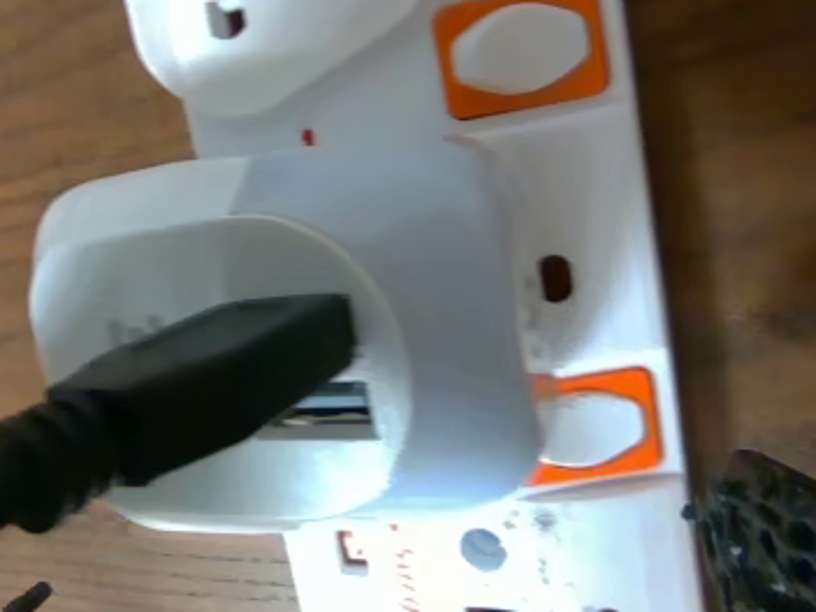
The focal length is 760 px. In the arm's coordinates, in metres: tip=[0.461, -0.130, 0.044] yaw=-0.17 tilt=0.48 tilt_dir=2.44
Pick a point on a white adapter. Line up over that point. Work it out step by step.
White adapter: pixel (376, 226)
Spot straight below the gripper: (304, 543)
Error right in the picture ≈ 0.009 m
Error up in the picture ≈ 0.041 m
Picture right, in the arm's axes = (cos(yaw), sin(yaw)) = (cos(-0.17), sin(-0.17)) = (0.986, -0.169)
Picture up, in the arm's axes = (-sin(yaw), cos(yaw)) = (0.169, 0.986)
Move = error right · picture right + error up · picture up = 0.009 · (0.986, -0.169) + 0.041 · (0.169, 0.986) = (0.016, 0.039) m
New position = tip + move = (0.461, -0.130) + (0.016, 0.039) = (0.477, -0.091) m
Length of the move = √(0.016² + 0.039²) = 0.042 m
Lined up before moving (within 0.02 m)? 0.042 ≥ 0.02, so no
